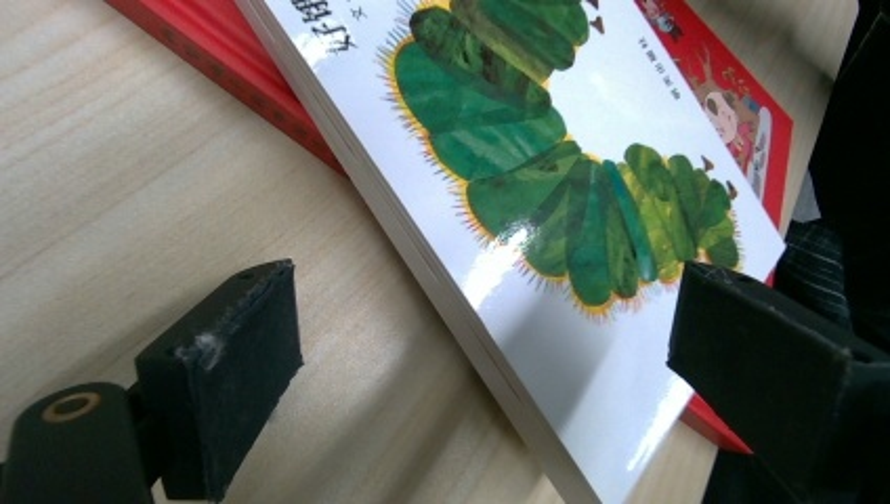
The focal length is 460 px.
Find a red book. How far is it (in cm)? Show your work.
Location: (202, 28)
Opposite edges: (225, 87), (260, 40)
Span in the image = sqrt((260 - 225)^2 + (87 - 40)^2) = 59 px
Real span ≈ 1.4 cm
Depth = focal length * real span / span in the image = 460 * 1.4 / 59 = 10.9 cm
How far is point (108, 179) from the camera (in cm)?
9.8
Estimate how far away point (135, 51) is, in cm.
10.6
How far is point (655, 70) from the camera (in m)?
0.162
